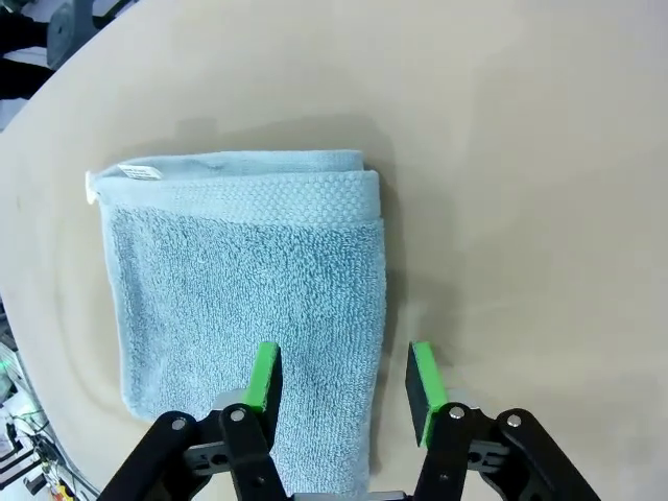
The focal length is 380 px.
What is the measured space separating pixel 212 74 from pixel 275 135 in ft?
0.168

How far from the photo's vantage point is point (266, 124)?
0.533ft

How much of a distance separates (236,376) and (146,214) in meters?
0.093

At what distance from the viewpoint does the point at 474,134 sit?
0.127m

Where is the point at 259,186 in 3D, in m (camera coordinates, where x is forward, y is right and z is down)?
(0.137, -0.029, -0.027)

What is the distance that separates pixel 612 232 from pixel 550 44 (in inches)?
2.82

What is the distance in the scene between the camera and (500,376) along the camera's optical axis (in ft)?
0.483

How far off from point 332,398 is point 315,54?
14.6 centimetres

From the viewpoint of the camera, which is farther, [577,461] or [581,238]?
[577,461]

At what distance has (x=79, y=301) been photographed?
29.8 cm

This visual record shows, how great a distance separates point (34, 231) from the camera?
0.318 m

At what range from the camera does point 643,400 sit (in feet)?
0.390

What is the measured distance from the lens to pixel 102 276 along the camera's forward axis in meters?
0.262

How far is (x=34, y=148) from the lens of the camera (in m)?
0.280

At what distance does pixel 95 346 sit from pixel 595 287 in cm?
38.8

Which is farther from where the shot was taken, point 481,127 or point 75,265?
point 75,265

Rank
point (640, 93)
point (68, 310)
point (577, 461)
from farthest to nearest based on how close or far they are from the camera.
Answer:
point (68, 310), point (577, 461), point (640, 93)

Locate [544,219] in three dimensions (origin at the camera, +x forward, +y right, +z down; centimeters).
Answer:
(12.4, 7.6, -1.5)

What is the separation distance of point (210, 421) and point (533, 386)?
129mm

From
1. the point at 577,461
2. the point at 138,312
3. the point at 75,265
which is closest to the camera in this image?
the point at 577,461

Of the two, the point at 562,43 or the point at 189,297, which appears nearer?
the point at 562,43

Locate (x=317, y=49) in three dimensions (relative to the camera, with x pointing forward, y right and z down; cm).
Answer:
(14.2, -0.8, -8.8)

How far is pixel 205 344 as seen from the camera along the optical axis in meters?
0.184
